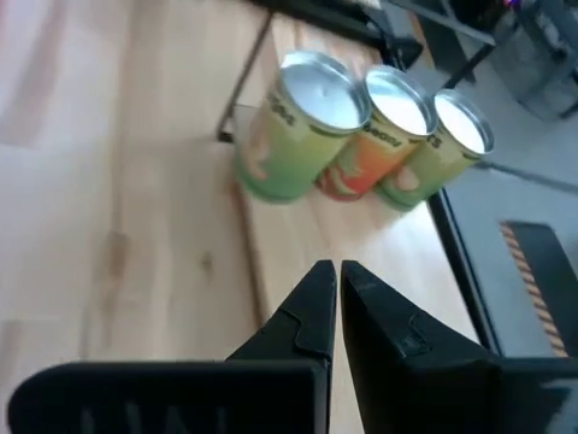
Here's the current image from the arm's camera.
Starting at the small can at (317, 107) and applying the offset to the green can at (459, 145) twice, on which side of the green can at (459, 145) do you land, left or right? Right
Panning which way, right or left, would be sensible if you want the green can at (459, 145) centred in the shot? Right
